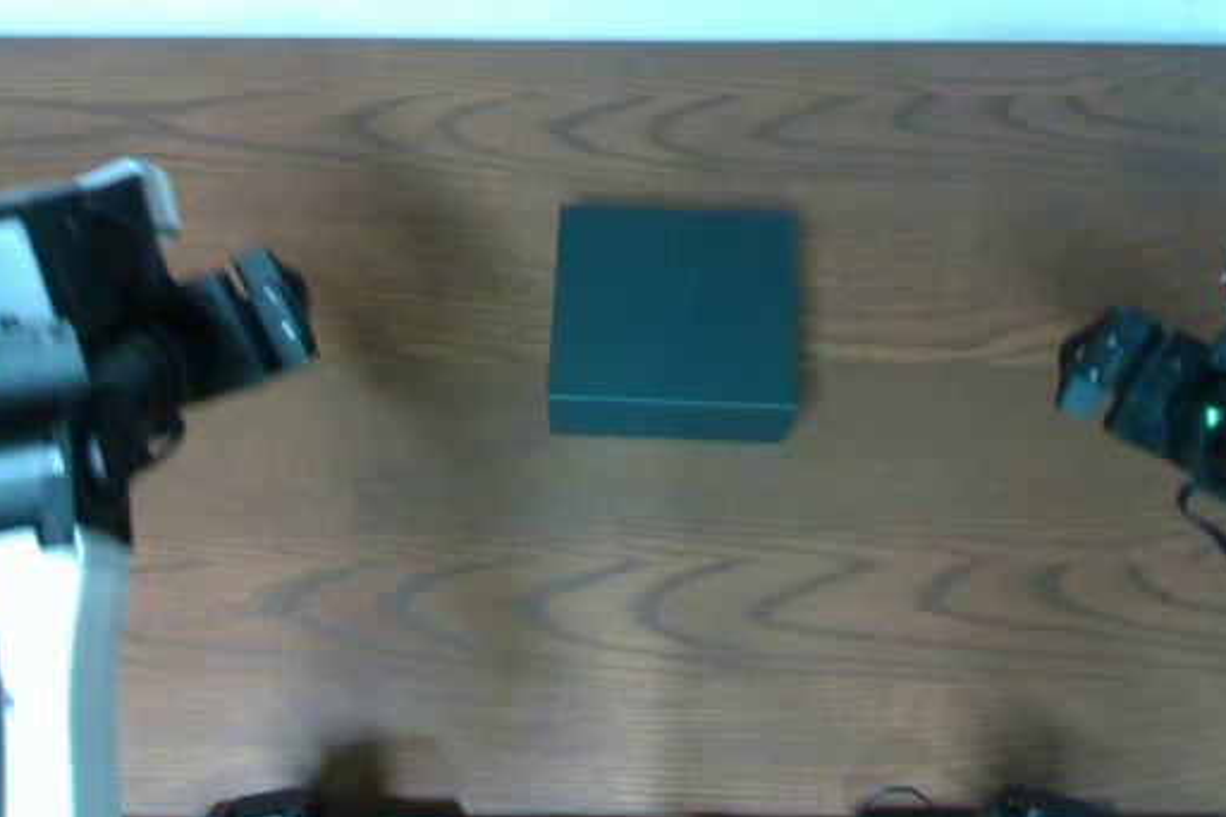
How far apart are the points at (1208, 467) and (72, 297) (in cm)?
56.6
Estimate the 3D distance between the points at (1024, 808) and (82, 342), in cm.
60.1
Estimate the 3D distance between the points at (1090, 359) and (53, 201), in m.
0.54
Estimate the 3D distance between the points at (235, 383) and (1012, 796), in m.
0.55
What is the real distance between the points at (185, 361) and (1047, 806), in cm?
57.9
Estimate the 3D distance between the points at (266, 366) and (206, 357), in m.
0.03
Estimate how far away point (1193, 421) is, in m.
0.58
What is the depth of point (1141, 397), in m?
0.61
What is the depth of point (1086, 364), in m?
0.63
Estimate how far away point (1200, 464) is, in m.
0.58
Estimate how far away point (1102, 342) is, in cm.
62.1
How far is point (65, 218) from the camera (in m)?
0.48
